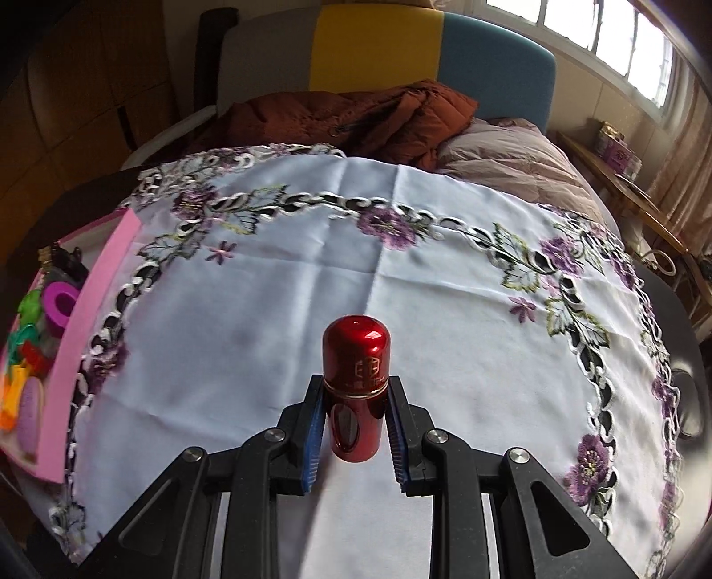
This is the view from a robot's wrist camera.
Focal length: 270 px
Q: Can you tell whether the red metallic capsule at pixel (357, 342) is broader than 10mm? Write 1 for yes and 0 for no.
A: 1
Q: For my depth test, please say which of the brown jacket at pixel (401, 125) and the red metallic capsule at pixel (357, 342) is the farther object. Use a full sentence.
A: Between the brown jacket at pixel (401, 125) and the red metallic capsule at pixel (357, 342), the greater distance from the camera belongs to the brown jacket.
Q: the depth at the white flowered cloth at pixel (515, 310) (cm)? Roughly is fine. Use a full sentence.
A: In this image, the depth of the white flowered cloth at pixel (515, 310) is roughly 20cm.
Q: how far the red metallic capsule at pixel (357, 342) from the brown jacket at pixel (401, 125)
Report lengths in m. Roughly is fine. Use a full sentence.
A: Measured point to point, the red metallic capsule at pixel (357, 342) and the brown jacket at pixel (401, 125) are 0.54m apart.
